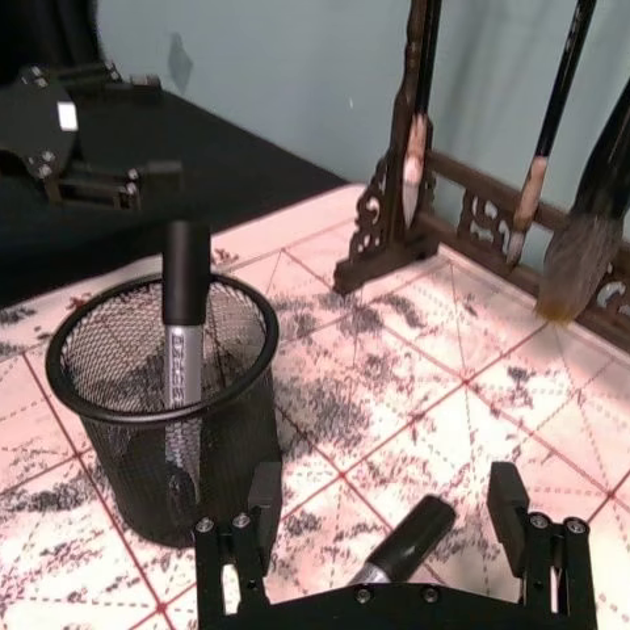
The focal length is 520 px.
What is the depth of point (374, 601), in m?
0.103
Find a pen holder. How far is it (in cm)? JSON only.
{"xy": [92, 407], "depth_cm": 17.8}
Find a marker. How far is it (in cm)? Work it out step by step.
Position in the image: (403, 541)
Opposite edges: (388, 534), (422, 563)
Apparent size = √((422 - 388)² + (563 - 534)²) = 45 px
Real size ≈ 1.9 cm
Distance from the camera = focal length · real size / apparent size = 520 · 1.9 / 45 = 22.0 cm
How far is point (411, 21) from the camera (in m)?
0.301
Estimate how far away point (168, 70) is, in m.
0.736
